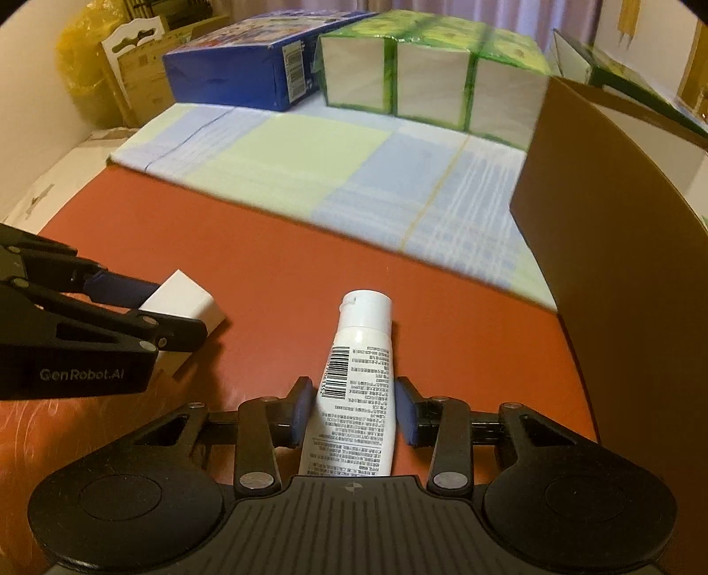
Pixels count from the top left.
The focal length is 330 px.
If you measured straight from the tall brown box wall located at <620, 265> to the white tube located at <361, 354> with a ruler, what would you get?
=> 13.6 cm.
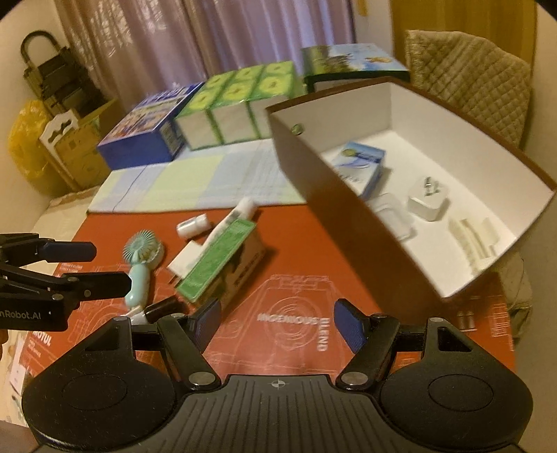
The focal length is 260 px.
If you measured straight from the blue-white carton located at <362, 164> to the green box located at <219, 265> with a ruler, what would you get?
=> 23.5 cm.
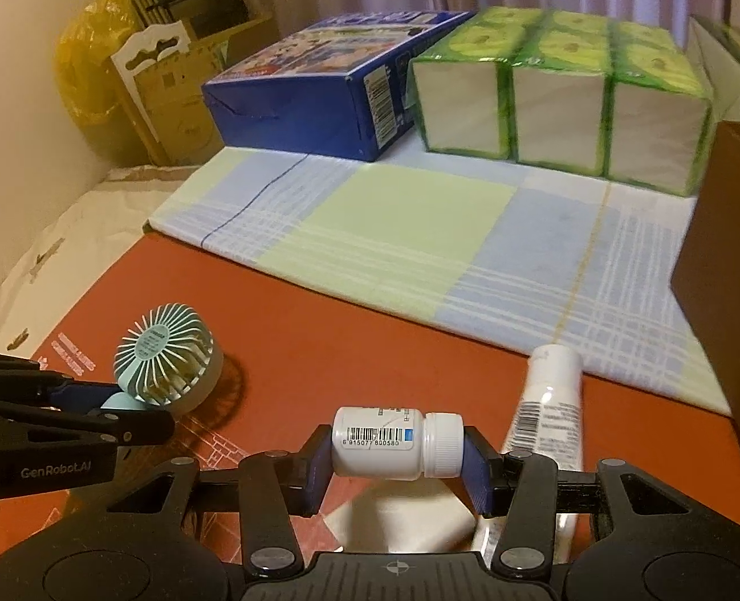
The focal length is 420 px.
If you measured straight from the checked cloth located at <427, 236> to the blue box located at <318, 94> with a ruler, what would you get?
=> 17.8 cm.
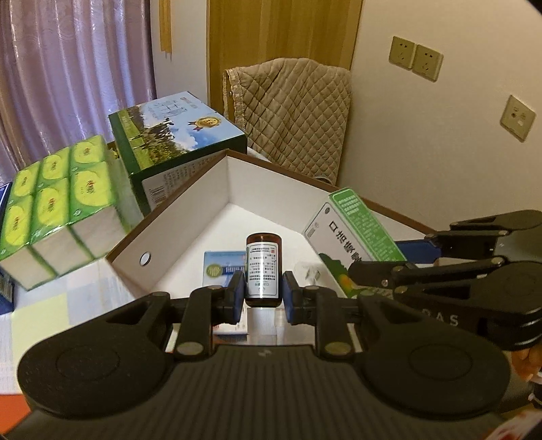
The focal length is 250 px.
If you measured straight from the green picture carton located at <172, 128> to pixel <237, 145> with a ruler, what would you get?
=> 12.0 cm.
